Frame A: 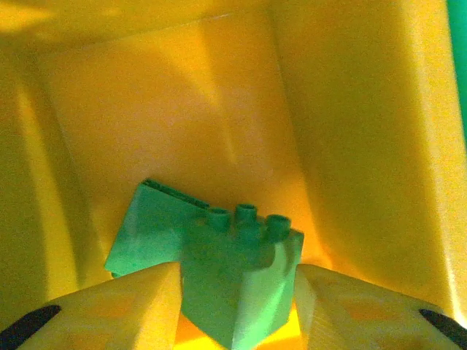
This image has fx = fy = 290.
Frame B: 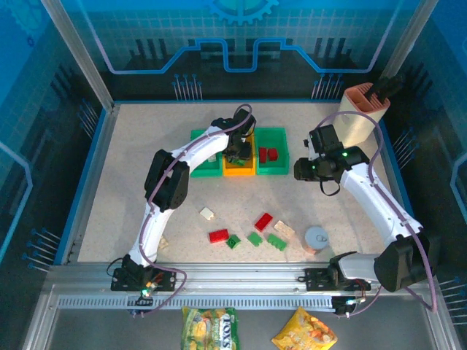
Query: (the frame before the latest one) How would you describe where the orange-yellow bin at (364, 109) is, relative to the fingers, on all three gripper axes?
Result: right by 3.3 centimeters; up by 5.4 centimeters; forward by 0.8 centimeters
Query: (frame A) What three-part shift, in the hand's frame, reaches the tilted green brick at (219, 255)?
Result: left by 0.6 centimeters; up by 0.5 centimeters; forward by 0.6 centimeters
